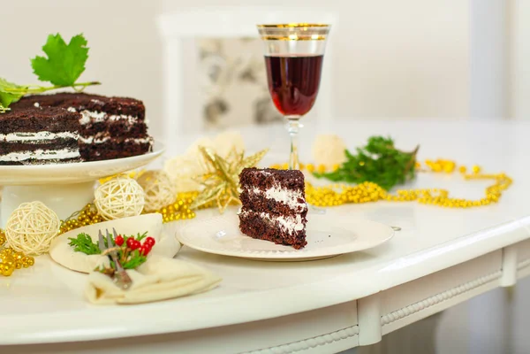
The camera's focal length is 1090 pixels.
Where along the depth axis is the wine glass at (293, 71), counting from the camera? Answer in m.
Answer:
From the lens, the wine glass at (293, 71) is about 1.248m away.
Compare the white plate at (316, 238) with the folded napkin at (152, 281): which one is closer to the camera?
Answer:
In the comparison between the white plate at (316, 238) and the folded napkin at (152, 281), the closer to the camera is the folded napkin.
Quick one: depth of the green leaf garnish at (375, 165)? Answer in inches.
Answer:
The distance between the lens and the green leaf garnish at (375, 165) is 56.8in.
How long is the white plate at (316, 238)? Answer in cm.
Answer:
In the real world, the longest dimension of the white plate at (316, 238) is about 21.1cm.
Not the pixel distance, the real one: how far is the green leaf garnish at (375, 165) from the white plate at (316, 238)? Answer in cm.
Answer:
A string stretched from the green leaf garnish at (375, 165) to the white plate at (316, 238) would measure 37.5cm.
